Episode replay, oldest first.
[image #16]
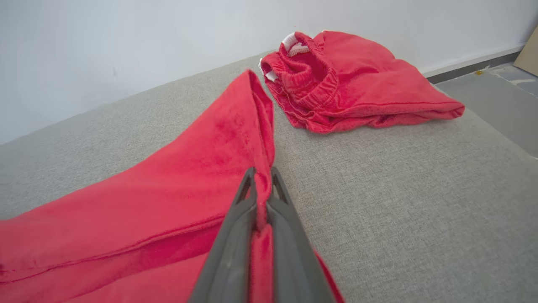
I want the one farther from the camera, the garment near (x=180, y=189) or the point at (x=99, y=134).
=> point at (x=99, y=134)
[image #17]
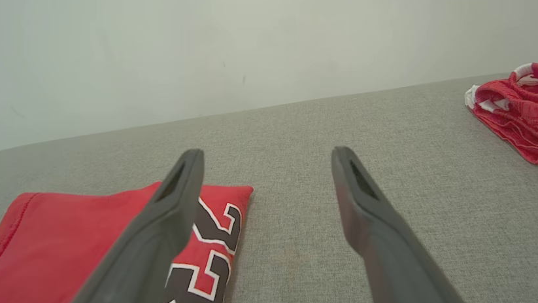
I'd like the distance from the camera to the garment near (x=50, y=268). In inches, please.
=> 8.6
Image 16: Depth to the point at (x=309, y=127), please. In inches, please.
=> 7.3
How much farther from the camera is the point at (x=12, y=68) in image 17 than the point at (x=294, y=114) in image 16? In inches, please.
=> 20.3
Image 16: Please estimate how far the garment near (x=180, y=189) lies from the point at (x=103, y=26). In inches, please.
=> 18.8
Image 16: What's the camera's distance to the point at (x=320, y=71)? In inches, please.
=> 7.8
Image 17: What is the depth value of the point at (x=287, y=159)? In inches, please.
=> 13.4
